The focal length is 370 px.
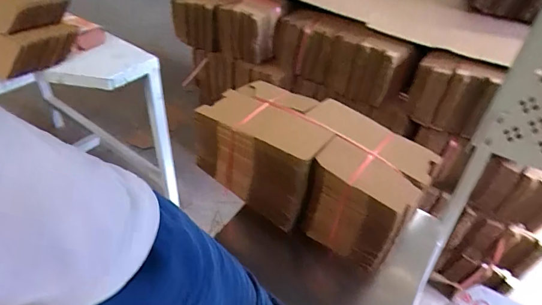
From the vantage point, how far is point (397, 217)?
24.60 inches

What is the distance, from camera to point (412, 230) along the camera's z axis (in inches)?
39.52

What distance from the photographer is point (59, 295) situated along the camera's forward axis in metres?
0.227

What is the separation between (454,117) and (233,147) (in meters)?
0.706

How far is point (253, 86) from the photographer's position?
2.827ft

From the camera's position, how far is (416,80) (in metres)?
1.078

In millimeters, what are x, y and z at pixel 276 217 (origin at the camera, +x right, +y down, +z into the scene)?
(12, 135, 772)

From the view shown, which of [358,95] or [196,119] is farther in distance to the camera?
[358,95]

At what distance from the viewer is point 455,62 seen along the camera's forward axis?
999 millimetres

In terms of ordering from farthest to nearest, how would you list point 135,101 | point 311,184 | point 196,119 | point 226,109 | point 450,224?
point 135,101 > point 450,224 > point 226,109 > point 196,119 > point 311,184

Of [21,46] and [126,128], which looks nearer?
[21,46]

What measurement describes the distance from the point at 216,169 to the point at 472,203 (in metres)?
0.838

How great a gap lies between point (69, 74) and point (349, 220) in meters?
0.872

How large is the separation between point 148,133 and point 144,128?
0.026m

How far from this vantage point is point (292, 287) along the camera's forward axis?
2.961 ft

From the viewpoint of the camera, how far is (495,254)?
1194mm

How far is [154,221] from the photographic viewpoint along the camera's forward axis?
0.274m

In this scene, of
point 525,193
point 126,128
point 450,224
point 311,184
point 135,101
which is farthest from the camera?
point 126,128

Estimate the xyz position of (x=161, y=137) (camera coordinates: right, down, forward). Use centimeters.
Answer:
(-39.8, -5.6, 134.0)

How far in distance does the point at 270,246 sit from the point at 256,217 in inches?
3.35

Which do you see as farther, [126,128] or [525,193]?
[126,128]

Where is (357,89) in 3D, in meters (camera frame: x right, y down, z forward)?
(0.295, -0.215, 1.253)

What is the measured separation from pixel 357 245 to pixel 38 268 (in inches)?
22.24
